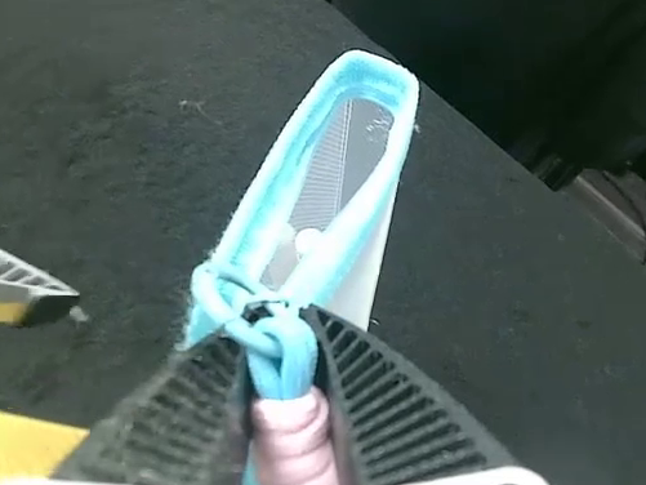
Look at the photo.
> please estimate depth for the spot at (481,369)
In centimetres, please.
roughly 37.2 centimetres
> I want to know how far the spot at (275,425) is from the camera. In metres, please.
roughly 0.112 metres
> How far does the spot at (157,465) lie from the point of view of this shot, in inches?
roughly 3.3 inches
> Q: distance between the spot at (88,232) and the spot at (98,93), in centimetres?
roughly 11.6 centimetres
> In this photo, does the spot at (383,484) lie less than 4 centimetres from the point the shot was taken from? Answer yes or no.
no
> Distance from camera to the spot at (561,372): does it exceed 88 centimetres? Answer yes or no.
no
